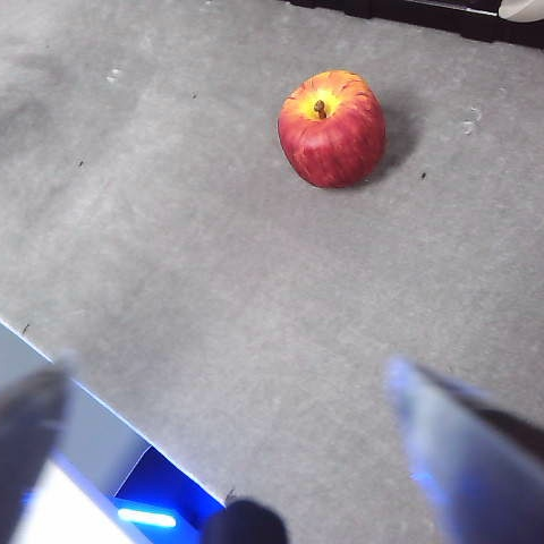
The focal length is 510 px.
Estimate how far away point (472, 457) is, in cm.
10.0
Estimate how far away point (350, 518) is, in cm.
29.4
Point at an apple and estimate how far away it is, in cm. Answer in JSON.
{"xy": [331, 125], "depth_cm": 31.9}
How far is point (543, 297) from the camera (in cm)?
30.2
